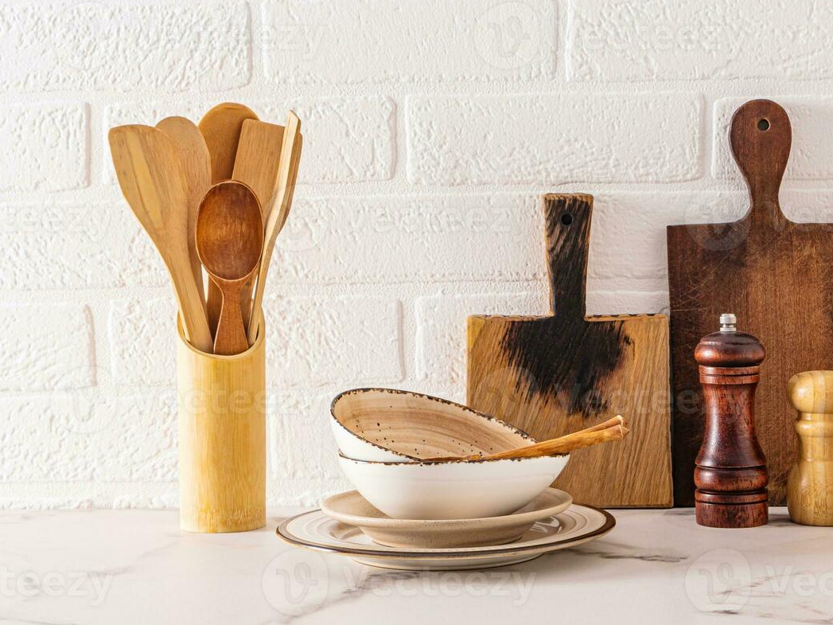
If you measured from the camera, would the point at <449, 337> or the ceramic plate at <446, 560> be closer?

the ceramic plate at <446, 560>

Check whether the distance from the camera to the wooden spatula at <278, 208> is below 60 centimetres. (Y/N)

N

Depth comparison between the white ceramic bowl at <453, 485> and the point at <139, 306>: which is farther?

the point at <139, 306>

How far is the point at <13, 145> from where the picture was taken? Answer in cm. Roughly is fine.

142 centimetres

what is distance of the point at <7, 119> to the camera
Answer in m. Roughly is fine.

1.42 metres

